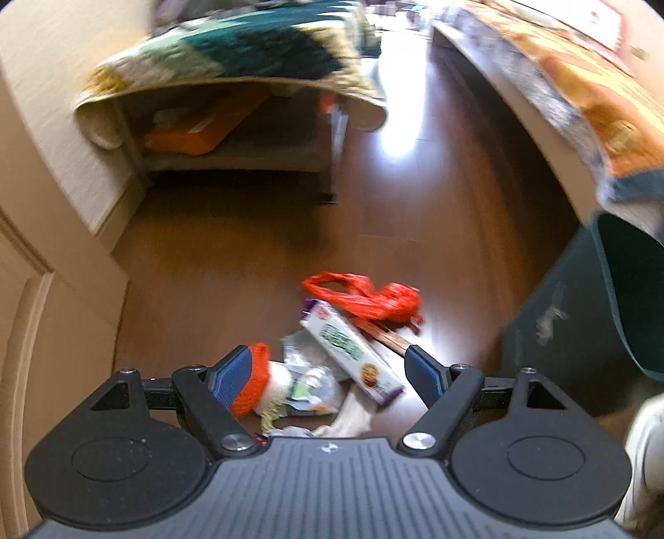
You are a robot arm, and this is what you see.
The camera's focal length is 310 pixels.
### If this photo were printed across a two-page spread, which page would the dark teal trash bin at (x=589, y=328) be on, right or left?
(1) right (2) left
(1)

### Gust hitting the dark teal trash bin at (x=589, y=328) on its outward-facing side: would it move right or left in the photo?
(1) right (2) left
(2)

